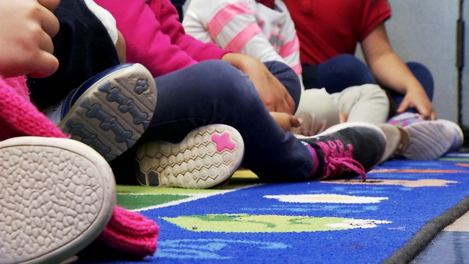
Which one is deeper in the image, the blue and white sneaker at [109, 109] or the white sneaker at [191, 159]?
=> the white sneaker
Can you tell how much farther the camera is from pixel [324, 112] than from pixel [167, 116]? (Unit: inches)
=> 20.3 inches
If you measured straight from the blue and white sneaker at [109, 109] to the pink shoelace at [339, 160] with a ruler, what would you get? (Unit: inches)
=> 18.7 inches
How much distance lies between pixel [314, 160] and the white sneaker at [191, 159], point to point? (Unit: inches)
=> 9.0 inches
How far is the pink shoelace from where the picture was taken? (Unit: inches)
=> 51.4 inches
